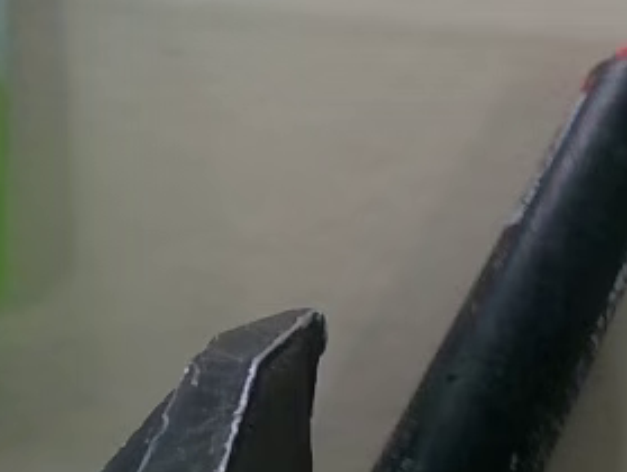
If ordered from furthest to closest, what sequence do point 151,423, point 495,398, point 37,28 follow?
point 37,28
point 495,398
point 151,423

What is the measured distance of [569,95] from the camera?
0.14m

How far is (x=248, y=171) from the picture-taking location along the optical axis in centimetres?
13.3

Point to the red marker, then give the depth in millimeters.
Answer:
(518, 358), 109 millimeters

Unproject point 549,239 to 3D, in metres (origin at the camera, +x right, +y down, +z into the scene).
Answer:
(0.032, 0.000, 0.118)

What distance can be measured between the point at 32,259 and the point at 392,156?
0.171 feet

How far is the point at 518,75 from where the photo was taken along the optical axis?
0.14 m

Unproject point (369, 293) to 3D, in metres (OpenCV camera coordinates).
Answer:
(0.008, 0.008, 0.124)

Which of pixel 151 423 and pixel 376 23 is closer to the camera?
pixel 151 423

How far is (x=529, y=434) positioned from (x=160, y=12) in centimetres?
8.7

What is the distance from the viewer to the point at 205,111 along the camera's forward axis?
13.7 cm

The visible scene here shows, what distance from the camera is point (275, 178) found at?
0.13m

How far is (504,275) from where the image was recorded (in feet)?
0.38

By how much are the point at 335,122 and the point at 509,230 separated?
0.106ft

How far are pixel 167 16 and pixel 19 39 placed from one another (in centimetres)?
2.2

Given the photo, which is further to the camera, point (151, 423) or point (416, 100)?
point (416, 100)

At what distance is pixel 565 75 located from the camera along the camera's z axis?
14.4cm

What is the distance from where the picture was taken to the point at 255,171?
13.3 centimetres
